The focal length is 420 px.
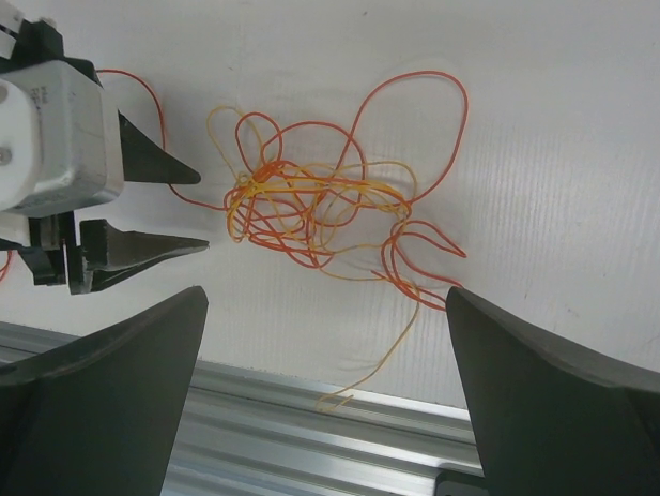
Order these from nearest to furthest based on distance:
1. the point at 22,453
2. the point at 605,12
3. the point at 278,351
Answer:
1. the point at 22,453
2. the point at 605,12
3. the point at 278,351

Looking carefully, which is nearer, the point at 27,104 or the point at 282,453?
the point at 27,104

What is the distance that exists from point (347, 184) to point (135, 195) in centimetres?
17.2

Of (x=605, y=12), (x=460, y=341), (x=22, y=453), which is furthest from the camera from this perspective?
(x=605, y=12)

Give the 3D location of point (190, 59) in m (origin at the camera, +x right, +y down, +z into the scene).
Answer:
(-0.103, -0.140, 0.313)

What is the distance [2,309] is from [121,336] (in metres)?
0.385

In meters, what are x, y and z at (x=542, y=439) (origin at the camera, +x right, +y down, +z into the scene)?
(0.043, 0.039, 0.085)

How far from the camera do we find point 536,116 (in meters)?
0.269

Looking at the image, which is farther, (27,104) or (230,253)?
(230,253)

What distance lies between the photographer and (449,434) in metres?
0.309

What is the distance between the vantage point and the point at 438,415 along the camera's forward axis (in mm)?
310

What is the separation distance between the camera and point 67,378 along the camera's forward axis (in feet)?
0.242

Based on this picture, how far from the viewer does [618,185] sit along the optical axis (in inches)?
10.41

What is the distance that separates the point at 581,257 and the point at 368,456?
21.1 cm

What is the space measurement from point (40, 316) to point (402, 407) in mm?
326

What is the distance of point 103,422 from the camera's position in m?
0.085

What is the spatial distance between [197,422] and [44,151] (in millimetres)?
273

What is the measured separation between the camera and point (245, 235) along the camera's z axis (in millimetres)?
321

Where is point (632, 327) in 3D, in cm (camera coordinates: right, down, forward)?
(19.7, 5.1, 27.3)

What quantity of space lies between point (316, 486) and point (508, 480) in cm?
27.7

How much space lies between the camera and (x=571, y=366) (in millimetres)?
81

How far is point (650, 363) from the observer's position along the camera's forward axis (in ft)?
0.898
